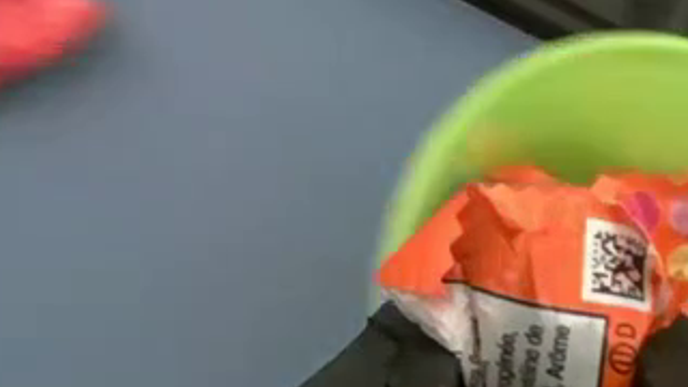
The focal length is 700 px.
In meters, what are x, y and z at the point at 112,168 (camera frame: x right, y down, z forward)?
(-0.088, -0.010, 0.288)

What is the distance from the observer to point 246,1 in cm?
30.5

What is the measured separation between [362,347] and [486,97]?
0.386 ft

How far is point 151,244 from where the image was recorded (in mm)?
281

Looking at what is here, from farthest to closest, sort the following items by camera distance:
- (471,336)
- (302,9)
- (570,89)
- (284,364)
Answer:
(302,9) → (284,364) → (570,89) → (471,336)

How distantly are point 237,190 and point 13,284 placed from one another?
0.280 feet

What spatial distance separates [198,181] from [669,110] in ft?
0.588

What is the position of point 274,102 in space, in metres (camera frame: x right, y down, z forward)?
(-0.028, -0.038, 0.294)

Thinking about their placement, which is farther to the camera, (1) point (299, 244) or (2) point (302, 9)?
(2) point (302, 9)

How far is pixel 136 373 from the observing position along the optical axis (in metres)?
0.270

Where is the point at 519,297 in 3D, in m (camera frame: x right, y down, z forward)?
(0.018, 0.011, 0.070)

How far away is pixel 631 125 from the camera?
0.213 metres

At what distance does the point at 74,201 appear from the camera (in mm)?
285

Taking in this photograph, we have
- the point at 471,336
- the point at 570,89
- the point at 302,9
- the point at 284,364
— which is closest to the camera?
the point at 471,336

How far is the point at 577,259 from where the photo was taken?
0.230 ft

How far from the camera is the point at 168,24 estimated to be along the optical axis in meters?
0.302

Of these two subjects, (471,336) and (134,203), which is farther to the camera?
(134,203)

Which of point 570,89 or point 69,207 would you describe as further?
point 69,207

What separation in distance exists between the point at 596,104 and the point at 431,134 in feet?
0.314

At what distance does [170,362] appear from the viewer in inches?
10.66

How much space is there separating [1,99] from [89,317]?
0.309ft

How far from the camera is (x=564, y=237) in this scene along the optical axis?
7.1cm

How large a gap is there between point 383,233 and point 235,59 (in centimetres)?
9.6
